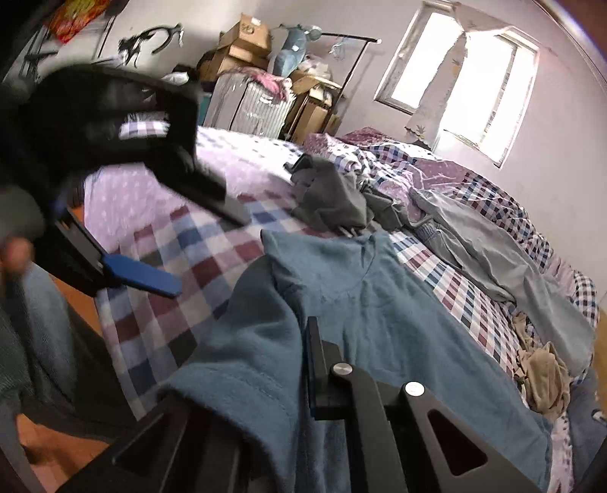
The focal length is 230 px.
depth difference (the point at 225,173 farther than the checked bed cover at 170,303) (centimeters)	16
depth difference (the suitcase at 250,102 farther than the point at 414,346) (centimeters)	83
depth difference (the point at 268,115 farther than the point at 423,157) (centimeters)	31
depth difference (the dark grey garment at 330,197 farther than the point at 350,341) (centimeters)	14
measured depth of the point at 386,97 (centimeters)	125
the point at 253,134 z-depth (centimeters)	118
